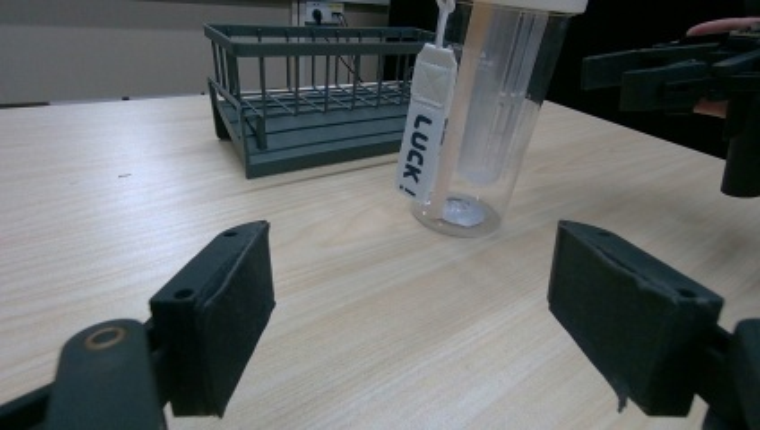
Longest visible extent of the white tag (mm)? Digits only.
95

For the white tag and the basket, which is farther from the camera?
basket

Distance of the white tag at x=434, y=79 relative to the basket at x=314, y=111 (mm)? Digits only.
195

